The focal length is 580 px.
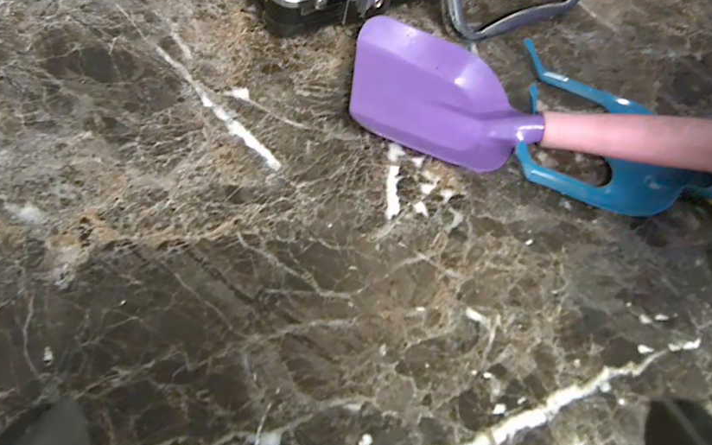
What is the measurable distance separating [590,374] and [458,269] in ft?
0.215

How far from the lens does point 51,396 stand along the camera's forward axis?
0.681ft

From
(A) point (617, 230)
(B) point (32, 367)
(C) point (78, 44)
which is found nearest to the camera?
(B) point (32, 367)

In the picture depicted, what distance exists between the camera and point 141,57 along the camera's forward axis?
266 millimetres

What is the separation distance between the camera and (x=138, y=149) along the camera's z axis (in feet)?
0.815

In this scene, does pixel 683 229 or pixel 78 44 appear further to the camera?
pixel 683 229

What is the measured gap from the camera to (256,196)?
0.252 m

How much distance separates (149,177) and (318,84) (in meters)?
0.090

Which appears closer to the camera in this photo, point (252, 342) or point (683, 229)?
point (252, 342)

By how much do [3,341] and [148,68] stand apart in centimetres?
11.9

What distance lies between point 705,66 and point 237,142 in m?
0.300

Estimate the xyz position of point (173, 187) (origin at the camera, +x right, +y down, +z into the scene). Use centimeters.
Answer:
(-7.6, -1.6, 24.5)

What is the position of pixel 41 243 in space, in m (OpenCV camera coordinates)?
(-0.118, 0.005, 0.225)

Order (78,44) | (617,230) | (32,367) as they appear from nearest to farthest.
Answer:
(32,367)
(78,44)
(617,230)

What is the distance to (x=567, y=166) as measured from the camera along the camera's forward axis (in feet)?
0.976

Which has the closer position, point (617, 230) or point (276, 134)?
point (276, 134)

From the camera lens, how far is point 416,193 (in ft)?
0.887

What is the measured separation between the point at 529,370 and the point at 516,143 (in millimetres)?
97

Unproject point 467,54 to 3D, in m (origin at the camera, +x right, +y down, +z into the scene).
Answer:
(0.057, -0.083, 0.290)

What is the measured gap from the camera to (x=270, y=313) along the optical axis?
0.769ft

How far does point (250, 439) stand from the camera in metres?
0.217

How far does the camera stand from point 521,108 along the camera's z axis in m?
0.307

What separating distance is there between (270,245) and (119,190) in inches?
2.54
